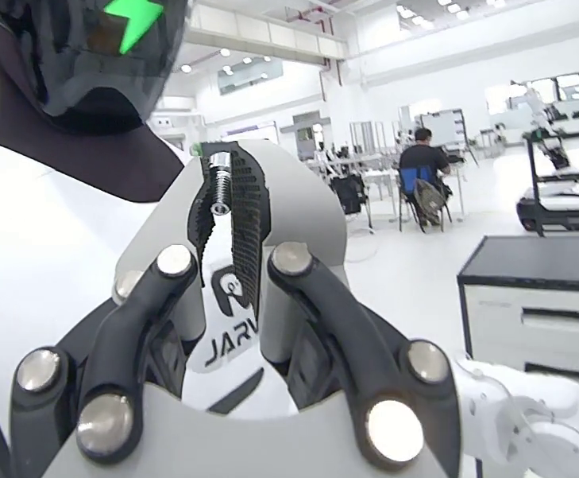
Prompt: Give me the depth of point (224,63). Use a full sentence.
Response: By my estimate, point (224,63) is 5.95 metres from the camera.

Prompt: Please tell me the depth of point (75,361) as seen from the camera. Use a full sentence.
Response: The distance between the lens and point (75,361) is 0.08 metres.

Prompt: Is point (239,71) out past 4 metres from the camera?
Response: yes

